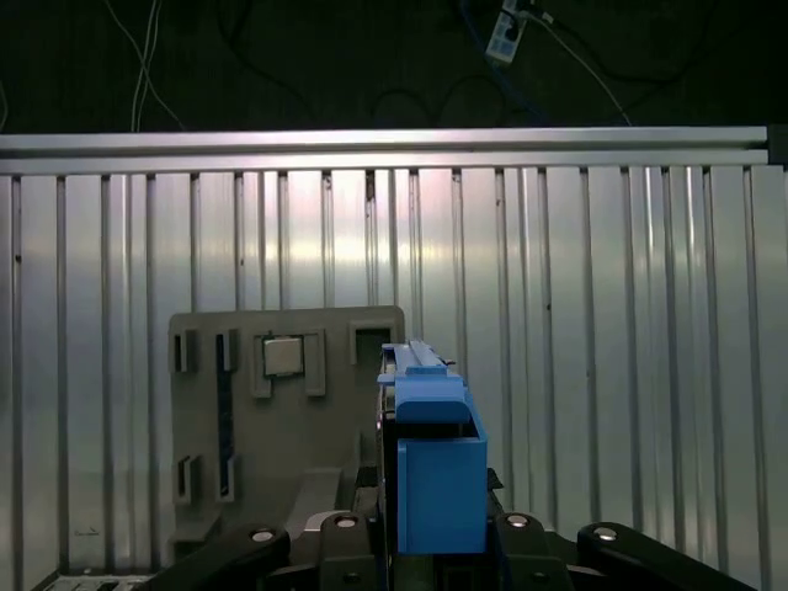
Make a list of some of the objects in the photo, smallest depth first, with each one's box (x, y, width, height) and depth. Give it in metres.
silver metal block: [263, 339, 40, 38]; 0.425 m
gray plastic board: [169, 307, 235, 241]; 0.431 m
white power strip: [486, 0, 41, 65]; 1.309 m

